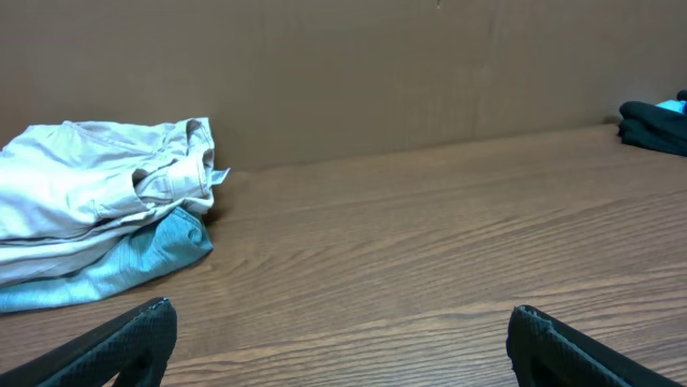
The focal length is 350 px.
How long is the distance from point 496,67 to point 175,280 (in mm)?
593

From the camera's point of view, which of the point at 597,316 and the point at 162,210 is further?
the point at 162,210

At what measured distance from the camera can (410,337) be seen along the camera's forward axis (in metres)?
0.29

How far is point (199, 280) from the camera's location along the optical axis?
0.37 meters

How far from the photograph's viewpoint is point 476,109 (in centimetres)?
63.9

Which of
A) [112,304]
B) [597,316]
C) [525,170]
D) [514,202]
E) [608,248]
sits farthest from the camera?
[525,170]

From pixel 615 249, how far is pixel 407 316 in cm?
25.1

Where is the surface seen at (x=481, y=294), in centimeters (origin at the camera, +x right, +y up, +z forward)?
(13.0, -9.4, 33.0)

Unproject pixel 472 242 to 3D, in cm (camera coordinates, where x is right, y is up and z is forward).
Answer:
(14.7, -5.5, 40.0)

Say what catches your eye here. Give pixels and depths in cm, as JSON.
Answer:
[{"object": "brown cardboard wall", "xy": [344, 74], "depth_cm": 55.4}]

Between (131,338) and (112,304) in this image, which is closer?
(131,338)

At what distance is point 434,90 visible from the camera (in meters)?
0.60

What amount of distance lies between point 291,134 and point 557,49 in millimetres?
493

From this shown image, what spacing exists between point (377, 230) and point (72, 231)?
1.051 feet

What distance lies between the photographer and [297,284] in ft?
1.17

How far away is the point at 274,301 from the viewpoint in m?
0.34

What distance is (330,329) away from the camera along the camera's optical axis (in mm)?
305

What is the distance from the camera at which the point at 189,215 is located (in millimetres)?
379
